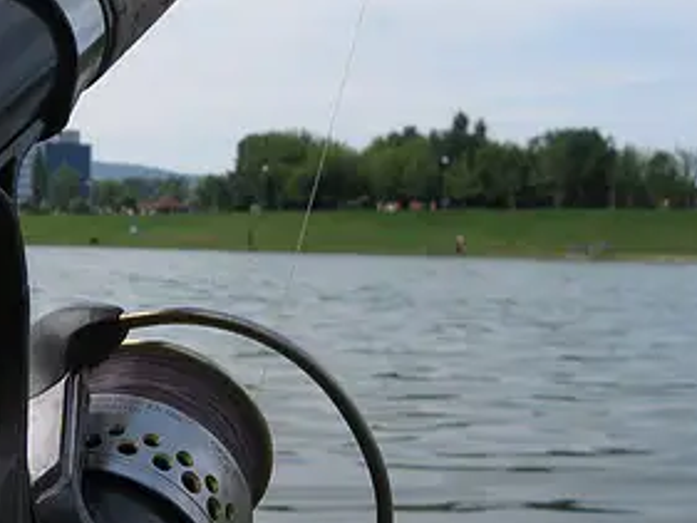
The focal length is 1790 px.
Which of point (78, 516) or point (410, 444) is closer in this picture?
point (78, 516)

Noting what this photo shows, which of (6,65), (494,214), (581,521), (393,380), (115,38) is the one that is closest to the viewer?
(6,65)

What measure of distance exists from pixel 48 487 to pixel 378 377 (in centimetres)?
997

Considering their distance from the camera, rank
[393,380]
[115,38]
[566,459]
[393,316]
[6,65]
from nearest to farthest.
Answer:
[6,65]
[115,38]
[566,459]
[393,380]
[393,316]

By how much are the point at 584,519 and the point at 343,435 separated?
1.77 m

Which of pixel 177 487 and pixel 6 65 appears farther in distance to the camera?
pixel 177 487

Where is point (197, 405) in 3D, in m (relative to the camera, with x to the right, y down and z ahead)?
(-0.15, 0.14, 1.79)

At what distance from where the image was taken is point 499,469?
7490mm

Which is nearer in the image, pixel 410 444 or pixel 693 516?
pixel 693 516

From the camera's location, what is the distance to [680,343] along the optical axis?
15713 mm

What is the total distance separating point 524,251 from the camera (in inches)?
2263

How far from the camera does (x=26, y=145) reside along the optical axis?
1177mm

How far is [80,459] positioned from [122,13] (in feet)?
1.55

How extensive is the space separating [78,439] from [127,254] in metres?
46.0

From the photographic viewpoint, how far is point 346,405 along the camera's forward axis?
1.74 metres

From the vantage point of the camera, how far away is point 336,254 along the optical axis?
2075 inches

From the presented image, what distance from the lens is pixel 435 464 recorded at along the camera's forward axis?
756cm

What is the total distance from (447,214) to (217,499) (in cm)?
6614

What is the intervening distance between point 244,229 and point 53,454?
57.0 metres

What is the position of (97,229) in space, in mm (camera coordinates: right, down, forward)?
(-8841, -1130, 62668)

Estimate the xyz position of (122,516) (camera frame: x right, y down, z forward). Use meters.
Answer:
(-0.21, 0.23, 1.63)

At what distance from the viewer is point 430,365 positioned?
12612mm

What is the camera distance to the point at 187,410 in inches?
69.5
